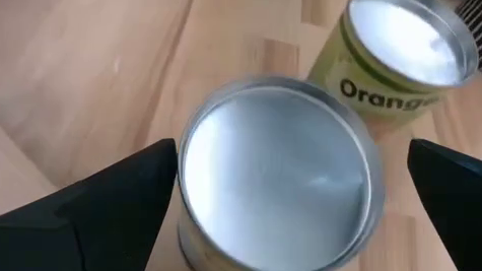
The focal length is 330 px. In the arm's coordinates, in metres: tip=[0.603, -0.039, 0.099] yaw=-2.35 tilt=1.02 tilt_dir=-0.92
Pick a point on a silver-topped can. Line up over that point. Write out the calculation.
Silver-topped can: pixel (274, 179)
Where the gripper would land: (296, 153)
Error right in the image ≈ -0.007 m
Error up in the image ≈ -0.010 m
Image right, in the arm's axes = (cos(yaw), sin(yaw)) = (cos(-2.35), sin(-2.35)) = (-0.703, -0.711)
Image up, in the arm's axes = (-sin(yaw), cos(yaw)) = (0.711, -0.703)
Move = error right × image right + error up × image up = -0.007 × (-0.703, -0.711) + (-0.010) × (0.711, -0.703) = (-0.002, 0.012) m
Target = tip + move = (0.603, -0.039) + (-0.002, 0.012) = (0.601, -0.027) m
Distance to move = √((-0.002)² + 0.012²) = 0.012 m
Already lined up (within 0.02 m)? 0.012 < 0.02, so yes
